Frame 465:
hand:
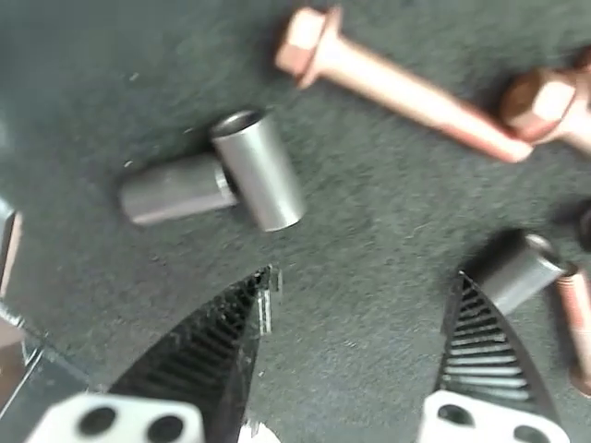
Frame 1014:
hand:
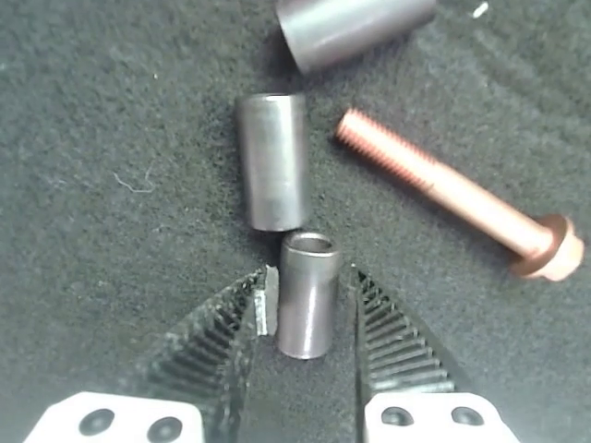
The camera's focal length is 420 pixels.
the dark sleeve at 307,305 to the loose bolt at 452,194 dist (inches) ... 2.0
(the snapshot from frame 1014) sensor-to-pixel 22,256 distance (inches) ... 5.4
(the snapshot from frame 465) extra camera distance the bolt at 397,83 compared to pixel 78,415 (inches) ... 1.7
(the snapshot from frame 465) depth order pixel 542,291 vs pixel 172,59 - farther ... pixel 542,291
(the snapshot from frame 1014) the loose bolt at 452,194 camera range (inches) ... 4.7
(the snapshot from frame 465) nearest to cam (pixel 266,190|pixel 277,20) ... pixel 277,20
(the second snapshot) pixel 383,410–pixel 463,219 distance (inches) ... 2.9
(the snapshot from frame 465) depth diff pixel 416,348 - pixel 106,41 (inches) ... 2.9
